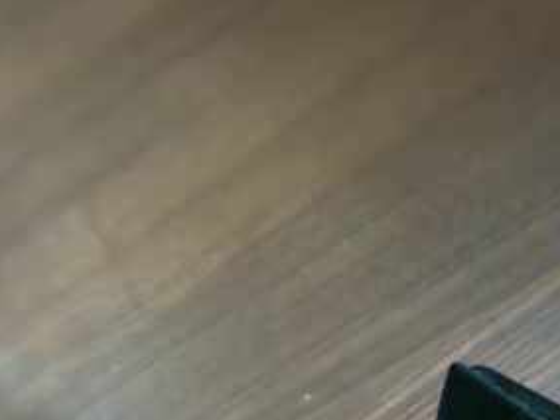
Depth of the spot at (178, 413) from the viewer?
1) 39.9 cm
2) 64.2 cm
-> 1
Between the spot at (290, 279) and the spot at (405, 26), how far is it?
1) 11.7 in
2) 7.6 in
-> 2
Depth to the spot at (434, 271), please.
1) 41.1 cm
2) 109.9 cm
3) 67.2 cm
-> 1
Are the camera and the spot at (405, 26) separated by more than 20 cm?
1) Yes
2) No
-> 1
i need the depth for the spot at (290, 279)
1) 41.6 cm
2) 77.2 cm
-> 1
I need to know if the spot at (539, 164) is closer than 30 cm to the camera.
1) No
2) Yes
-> 1
